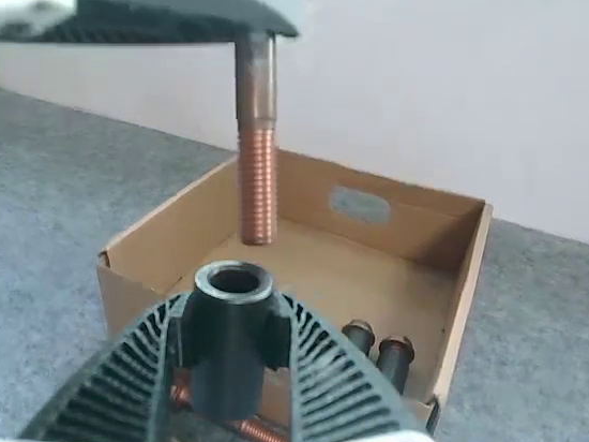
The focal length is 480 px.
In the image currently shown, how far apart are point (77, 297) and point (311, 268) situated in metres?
0.162

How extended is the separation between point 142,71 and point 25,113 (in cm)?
16.7

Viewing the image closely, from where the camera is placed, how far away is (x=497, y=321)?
0.331 m

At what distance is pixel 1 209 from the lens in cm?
38.7

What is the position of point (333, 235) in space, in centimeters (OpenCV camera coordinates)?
(3.2, 1.2, 39.9)

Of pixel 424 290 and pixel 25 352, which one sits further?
pixel 424 290

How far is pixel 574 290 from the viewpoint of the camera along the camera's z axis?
365 mm

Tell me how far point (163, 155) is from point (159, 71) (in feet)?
0.297

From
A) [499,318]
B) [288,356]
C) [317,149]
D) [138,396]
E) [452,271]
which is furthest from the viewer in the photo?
[317,149]

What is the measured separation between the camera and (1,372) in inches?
10.31

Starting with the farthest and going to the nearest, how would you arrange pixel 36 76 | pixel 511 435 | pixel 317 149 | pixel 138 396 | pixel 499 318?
1. pixel 36 76
2. pixel 317 149
3. pixel 499 318
4. pixel 511 435
5. pixel 138 396

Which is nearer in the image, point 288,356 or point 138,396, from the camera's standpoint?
point 138,396

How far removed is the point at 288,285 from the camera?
1.135ft

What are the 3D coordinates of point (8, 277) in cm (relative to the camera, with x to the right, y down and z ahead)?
(-19.3, 3.8, 32.3)

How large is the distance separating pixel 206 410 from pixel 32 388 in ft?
0.596

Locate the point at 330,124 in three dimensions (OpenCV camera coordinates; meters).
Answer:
(0.034, -0.091, 0.458)

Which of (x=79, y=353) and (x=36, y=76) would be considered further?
(x=36, y=76)

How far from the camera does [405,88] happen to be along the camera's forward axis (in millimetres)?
415

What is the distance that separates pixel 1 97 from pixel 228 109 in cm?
32.6

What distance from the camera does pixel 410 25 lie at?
1.281ft

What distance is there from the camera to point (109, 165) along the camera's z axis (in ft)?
1.533

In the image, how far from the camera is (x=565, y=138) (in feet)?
1.263

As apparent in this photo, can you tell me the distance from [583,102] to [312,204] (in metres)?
0.215
